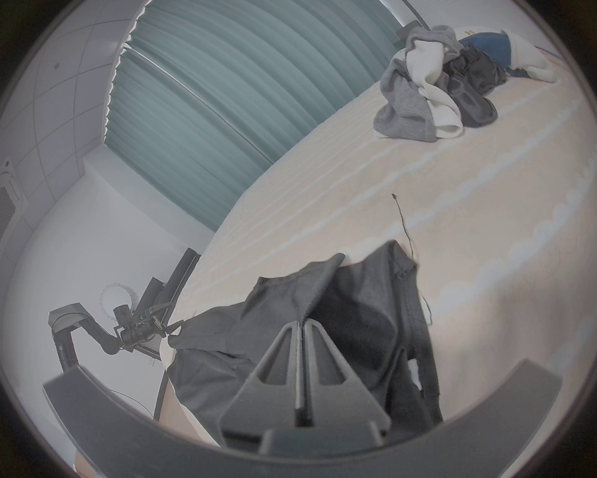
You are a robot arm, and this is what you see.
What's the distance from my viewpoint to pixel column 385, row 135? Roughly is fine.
Roughly 10 in
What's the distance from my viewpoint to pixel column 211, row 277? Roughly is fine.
Roughly 21 in
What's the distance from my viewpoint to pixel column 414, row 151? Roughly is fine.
Roughly 7 in
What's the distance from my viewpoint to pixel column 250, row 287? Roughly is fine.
Roughly 11 in
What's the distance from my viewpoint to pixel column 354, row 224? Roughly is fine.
Roughly 7 in
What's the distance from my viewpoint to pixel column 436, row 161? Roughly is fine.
Roughly 6 in
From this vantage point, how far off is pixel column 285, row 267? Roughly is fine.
Roughly 9 in
